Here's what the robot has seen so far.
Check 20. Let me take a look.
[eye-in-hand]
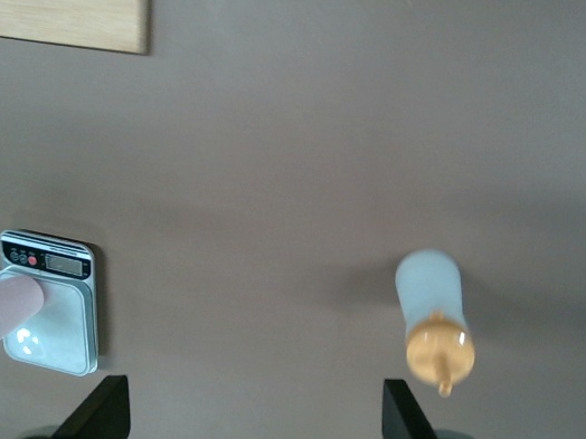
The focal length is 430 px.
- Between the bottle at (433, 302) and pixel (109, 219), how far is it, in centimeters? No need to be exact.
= 42
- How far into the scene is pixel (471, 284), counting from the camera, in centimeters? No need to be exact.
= 49
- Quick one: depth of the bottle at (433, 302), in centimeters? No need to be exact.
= 39
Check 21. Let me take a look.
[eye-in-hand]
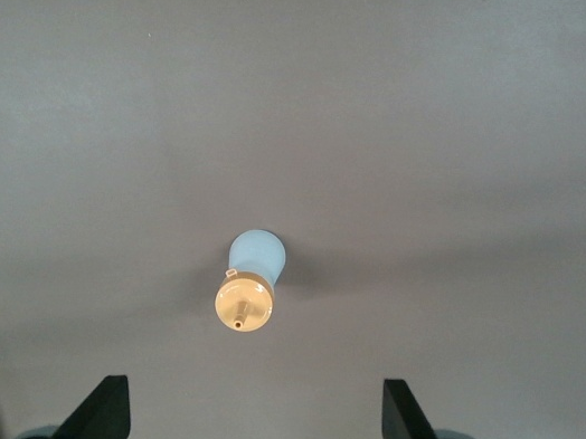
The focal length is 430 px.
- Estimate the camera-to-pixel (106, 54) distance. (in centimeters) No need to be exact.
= 50
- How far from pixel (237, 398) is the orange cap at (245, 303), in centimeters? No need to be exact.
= 26
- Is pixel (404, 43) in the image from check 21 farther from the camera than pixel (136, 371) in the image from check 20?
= No
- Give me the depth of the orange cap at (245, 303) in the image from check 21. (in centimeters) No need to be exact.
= 40
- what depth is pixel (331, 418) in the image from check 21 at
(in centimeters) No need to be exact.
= 60
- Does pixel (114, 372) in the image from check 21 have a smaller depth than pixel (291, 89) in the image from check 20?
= No
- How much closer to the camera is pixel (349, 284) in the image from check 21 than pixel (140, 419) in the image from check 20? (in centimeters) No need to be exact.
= 10
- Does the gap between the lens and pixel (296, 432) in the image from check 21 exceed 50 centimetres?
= Yes
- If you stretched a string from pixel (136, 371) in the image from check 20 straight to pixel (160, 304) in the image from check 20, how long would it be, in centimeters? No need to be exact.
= 13
